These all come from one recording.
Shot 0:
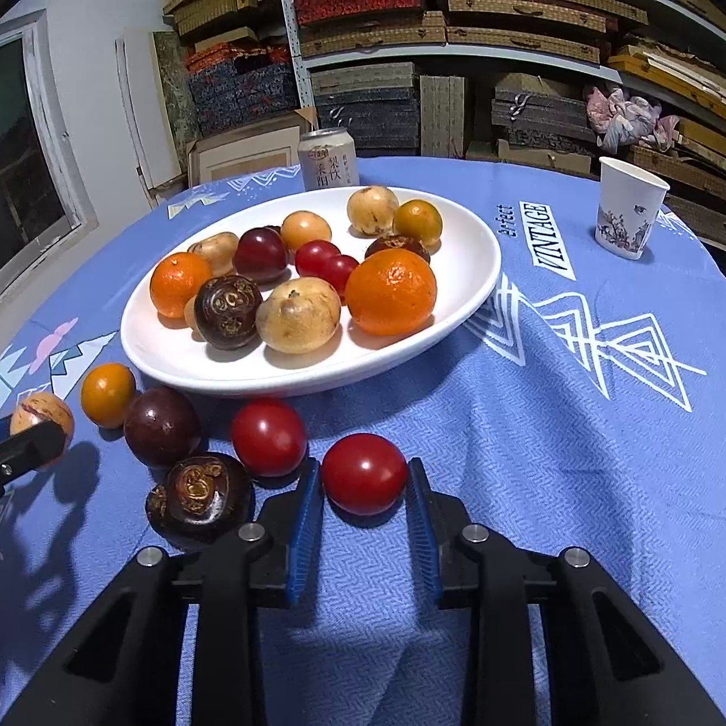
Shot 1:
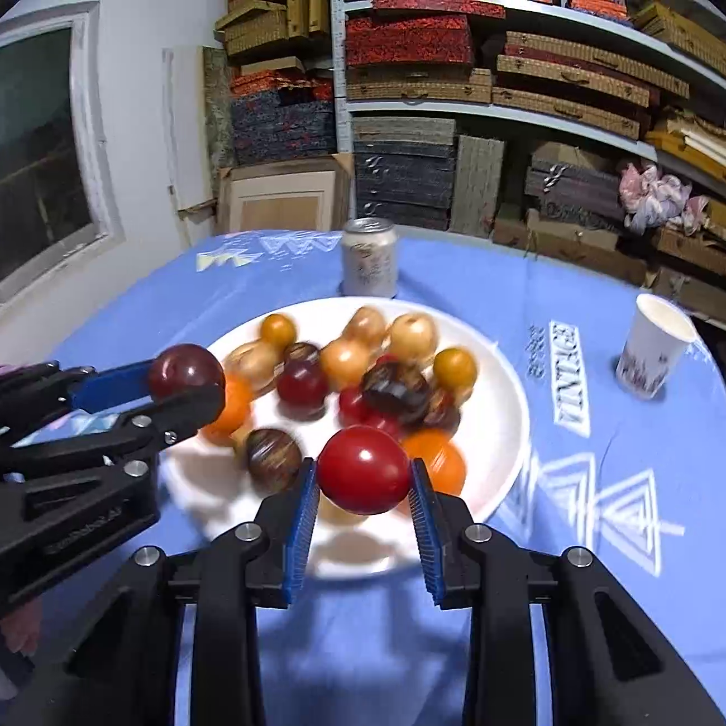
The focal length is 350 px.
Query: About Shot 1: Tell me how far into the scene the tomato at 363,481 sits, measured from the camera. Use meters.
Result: About 0.107 m from the camera.
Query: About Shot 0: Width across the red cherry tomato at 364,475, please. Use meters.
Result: 0.031 m
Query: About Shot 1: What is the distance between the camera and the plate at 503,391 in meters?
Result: I'd estimate 0.241 m.
